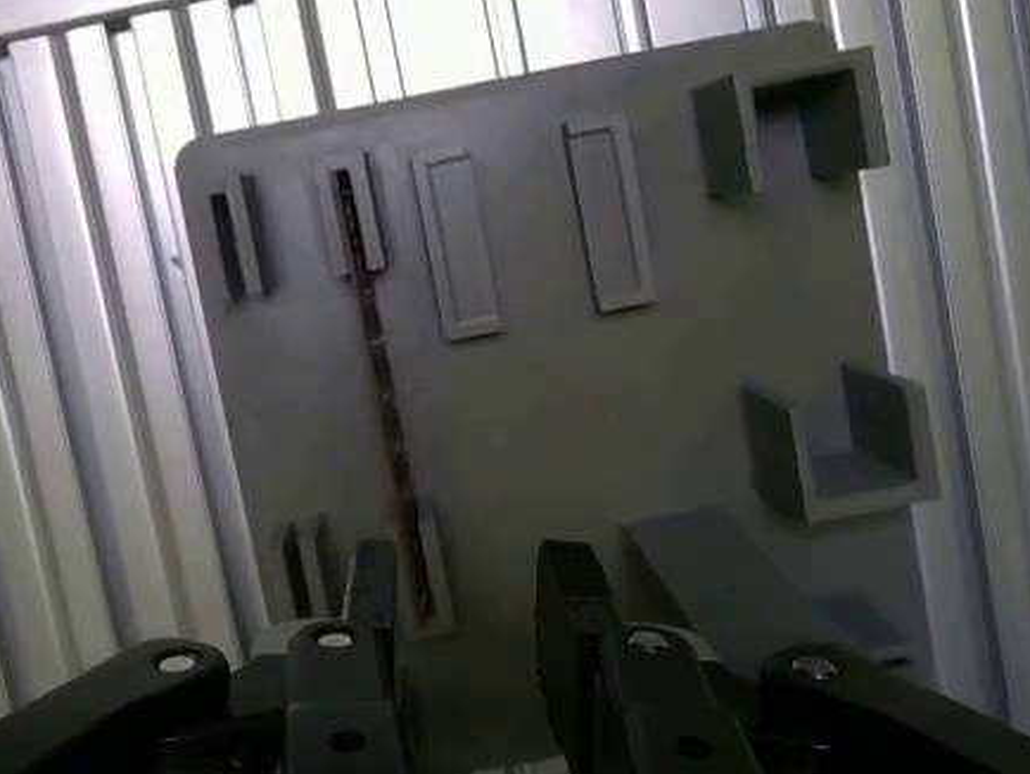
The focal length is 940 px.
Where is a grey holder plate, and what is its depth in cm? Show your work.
Position in the image: (618, 245)
Endpoints: (240, 473), (883, 347)
Span in pixels = sqrt((883 - 240)^2 + (473 - 347)^2) = 655 px
Actual span ≈ 20.6 cm
Depth = focal length * actual span / span in pixels = 940 * 20.6 / 655 = 29.6 cm
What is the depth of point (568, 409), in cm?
29.3
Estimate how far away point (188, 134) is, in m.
0.30
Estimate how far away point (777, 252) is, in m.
0.29
